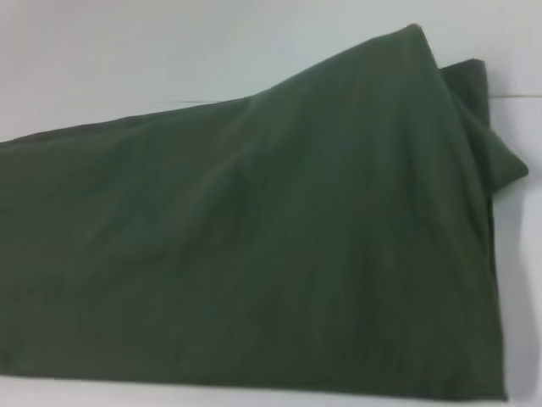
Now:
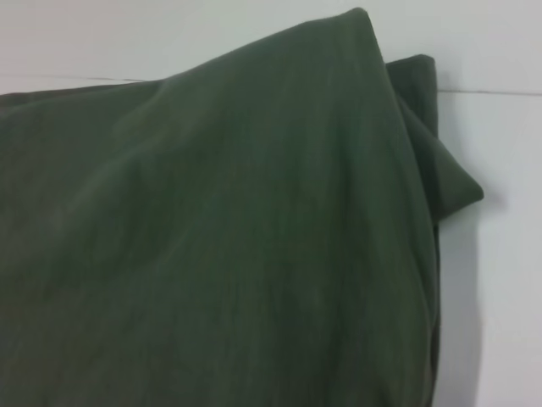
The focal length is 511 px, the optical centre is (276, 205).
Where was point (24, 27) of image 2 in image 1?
[127, 61]
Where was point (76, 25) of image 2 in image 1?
[170, 56]
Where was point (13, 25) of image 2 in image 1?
[118, 60]
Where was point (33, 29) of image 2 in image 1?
[135, 62]
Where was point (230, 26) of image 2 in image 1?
[298, 50]
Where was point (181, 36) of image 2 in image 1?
[257, 61]
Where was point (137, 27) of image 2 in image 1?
[220, 55]
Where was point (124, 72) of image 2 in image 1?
[210, 95]
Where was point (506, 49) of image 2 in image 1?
out of view
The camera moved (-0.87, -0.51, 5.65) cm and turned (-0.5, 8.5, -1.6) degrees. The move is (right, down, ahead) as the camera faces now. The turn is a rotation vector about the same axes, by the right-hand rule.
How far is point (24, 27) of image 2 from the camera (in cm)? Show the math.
In image 1: (127, 61)
Lens distortion: small
With the camera's turn undone = (127, 61) rotated by (0.5, -8.5, 1.6) degrees = (44, 42)
Parallax in x = 44 − 24 = 20 px
Pixels from centre = 44 − 276 = -232 px
Depth = (focal length × move right − pixels from centre × move ahead) / parallax = (511 × (-0.87) − (-232) × 5.65) / 20 = (-444.57 − (-1310.8)) / 20 = 866.23 / 20 = 43.3 cm
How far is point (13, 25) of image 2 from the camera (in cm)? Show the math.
In image 1: (118, 60)
Lens distortion: small
With the camera's turn undone = (118, 60) rotated by (0.5, -8.5, 1.6) degrees = (34, 41)
Parallax in x = 34 − 13 = 21 px
Pixels from centre = 34 − 276 = -242 px
Depth = (focal length × move right − pixels from centre × move ahead) / parallax = (511 × (-0.87) − (-242) × 5.65) / 21 = (-444.57 − (-1367.3)) / 21 = 922.73 / 21 = 43.9 cm
